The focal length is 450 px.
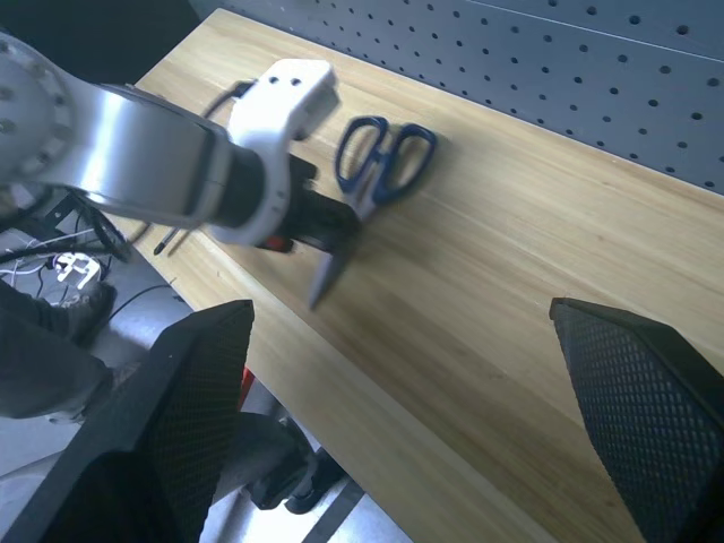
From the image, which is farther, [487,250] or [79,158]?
[487,250]

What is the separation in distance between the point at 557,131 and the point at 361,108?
17.2 centimetres

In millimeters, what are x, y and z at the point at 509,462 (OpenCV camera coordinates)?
(90, 112, 262)

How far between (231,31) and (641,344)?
59.6cm

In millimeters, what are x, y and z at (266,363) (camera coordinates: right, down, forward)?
(-68, 69, 336)

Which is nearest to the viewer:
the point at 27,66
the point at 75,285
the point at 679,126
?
the point at 27,66

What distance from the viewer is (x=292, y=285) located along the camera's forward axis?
0.35 m

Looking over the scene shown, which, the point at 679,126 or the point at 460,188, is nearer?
the point at 679,126

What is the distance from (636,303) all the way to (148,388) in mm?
290

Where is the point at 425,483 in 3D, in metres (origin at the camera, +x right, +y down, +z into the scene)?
(0.042, 0.129, 0.272)

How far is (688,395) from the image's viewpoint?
6.3cm

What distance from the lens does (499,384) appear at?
280mm

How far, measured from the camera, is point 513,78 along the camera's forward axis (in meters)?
0.32

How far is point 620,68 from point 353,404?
0.26 m

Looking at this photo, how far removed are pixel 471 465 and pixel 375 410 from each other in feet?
0.23

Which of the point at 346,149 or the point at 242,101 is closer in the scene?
the point at 242,101

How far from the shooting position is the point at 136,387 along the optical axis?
68 millimetres

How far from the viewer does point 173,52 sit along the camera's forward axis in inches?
22.30

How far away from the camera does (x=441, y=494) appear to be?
10.52 inches

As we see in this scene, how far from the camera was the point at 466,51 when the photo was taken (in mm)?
327

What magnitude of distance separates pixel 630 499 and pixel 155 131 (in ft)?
0.69

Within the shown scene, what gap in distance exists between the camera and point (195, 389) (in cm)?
7.2

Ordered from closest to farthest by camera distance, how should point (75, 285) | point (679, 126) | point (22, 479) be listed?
1. point (679, 126)
2. point (22, 479)
3. point (75, 285)
